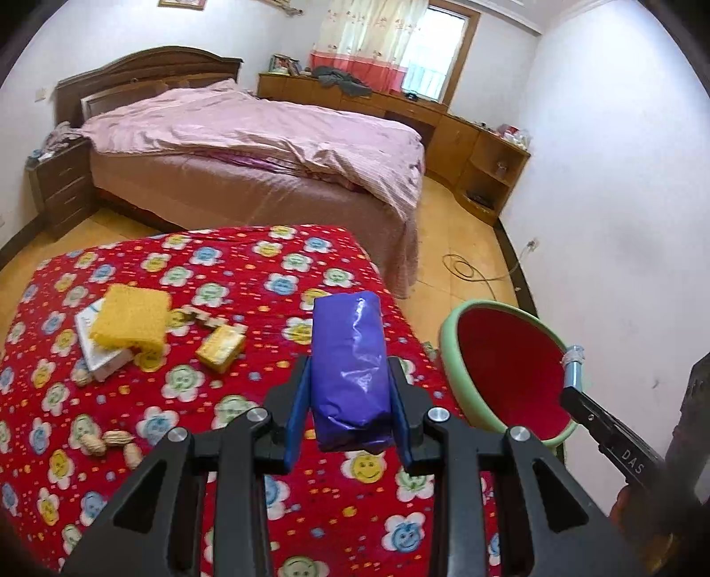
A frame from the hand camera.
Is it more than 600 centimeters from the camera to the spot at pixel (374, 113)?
No
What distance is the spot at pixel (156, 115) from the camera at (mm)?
About 1117 millimeters
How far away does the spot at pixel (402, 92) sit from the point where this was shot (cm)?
About 258.8 centimeters
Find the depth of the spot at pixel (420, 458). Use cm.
About 6.6 centimeters
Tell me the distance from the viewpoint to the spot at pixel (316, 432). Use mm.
About 96 millimeters
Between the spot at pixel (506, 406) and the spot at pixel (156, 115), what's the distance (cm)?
About 215.5 centimeters
